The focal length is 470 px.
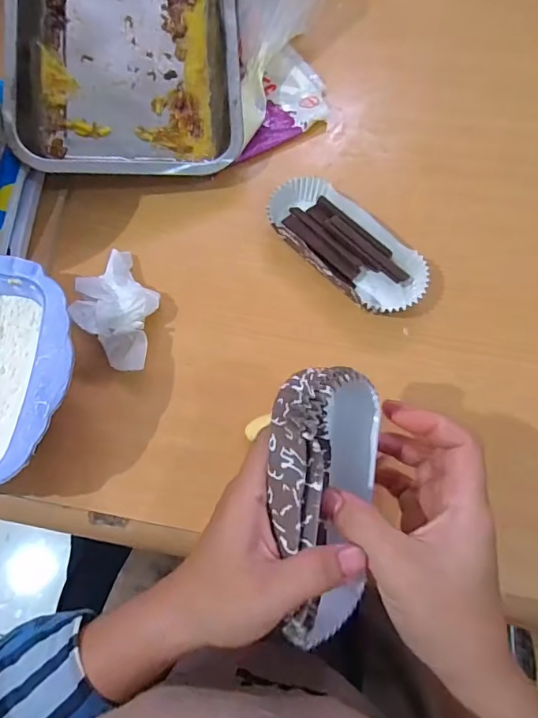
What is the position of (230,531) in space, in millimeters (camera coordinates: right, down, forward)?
(-21, 90, 254)

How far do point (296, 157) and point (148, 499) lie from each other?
1.104 ft

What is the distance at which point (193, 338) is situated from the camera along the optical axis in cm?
38.6

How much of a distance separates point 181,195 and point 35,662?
0.37 meters

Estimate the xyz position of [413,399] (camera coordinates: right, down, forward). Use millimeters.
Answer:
(112, 30, 379)

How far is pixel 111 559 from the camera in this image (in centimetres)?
54.4

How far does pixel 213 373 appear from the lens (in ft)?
1.26

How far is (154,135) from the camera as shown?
0.42 meters

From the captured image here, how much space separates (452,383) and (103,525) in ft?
0.94

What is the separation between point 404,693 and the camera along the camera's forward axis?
387 mm

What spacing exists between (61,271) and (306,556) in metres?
0.31

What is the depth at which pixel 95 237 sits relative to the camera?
40.6 cm

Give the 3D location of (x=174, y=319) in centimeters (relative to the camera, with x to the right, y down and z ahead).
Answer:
(-8.1, -3.4, 39.1)

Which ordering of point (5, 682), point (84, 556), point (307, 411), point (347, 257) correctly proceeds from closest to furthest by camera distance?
point (307, 411) → point (5, 682) → point (347, 257) → point (84, 556)

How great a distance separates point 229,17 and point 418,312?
12.99 inches

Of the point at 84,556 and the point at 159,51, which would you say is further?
the point at 84,556

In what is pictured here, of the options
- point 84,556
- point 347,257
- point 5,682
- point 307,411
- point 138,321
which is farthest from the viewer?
point 84,556

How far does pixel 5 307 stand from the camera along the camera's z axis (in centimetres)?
35.3

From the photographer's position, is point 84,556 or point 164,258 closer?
point 164,258

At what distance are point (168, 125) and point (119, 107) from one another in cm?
4.9

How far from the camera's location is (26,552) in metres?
1.08

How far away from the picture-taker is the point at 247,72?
440mm

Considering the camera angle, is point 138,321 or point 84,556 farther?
point 84,556
